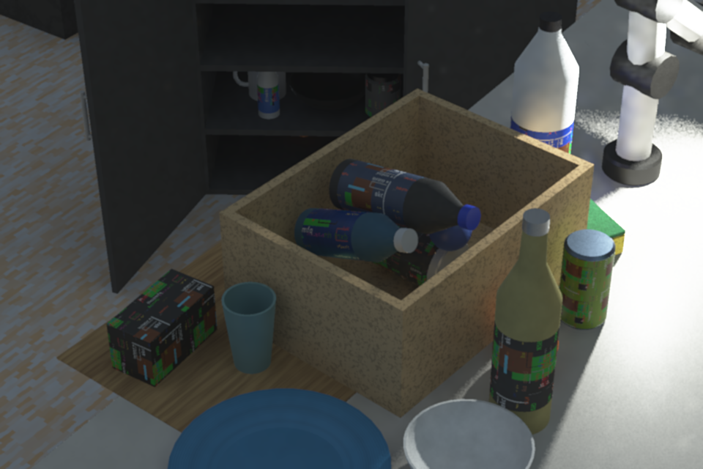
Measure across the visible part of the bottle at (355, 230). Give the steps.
Actual span ≈ 6.2 cm
Opposite edges: (353, 259), (358, 211)
Span in the image = sqrt((358 - 353)^2 + (259 - 211)^2) = 48 px
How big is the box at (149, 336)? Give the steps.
Actual span ≈ 16.0 cm
Opposite edges: (115, 369), (208, 283)
Span in the image = sqrt((208 - 115)^2 + (369 - 283)^2) = 127 px
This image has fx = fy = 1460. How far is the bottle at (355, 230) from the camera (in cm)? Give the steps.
Depth = focal length * actual span / span in the image = 1460 * 6.2 / 48 = 188.6 cm
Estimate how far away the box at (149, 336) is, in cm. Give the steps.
Depth = focal length * actual span / span in the image = 1460 * 16.0 / 127 = 183.9 cm
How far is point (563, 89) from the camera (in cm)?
198.5
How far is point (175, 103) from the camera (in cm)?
325.5
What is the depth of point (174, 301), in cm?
185.2
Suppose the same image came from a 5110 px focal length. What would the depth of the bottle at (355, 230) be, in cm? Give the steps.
Depth = focal length * actual span / span in the image = 5110 * 6.2 / 48 = 660.0 cm
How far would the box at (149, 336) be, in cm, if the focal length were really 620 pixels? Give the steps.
Depth = focal length * actual span / span in the image = 620 * 16.0 / 127 = 78.1 cm
